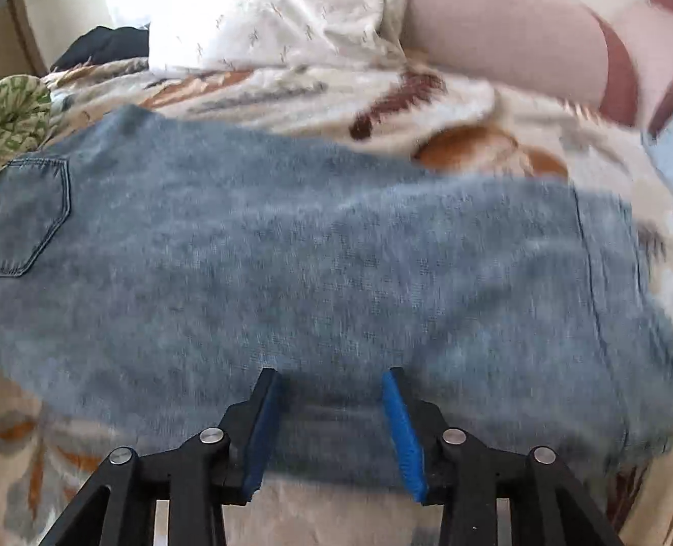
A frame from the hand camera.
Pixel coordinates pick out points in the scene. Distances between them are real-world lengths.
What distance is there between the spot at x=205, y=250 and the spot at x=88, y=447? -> roughly 4.2 inches
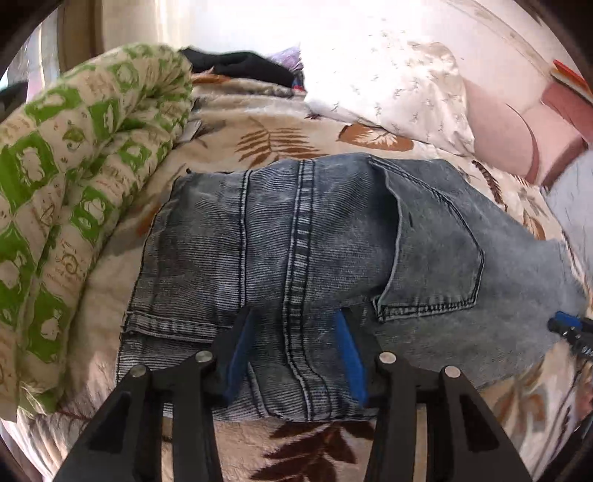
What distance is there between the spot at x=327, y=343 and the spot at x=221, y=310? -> roughly 2.2 inches
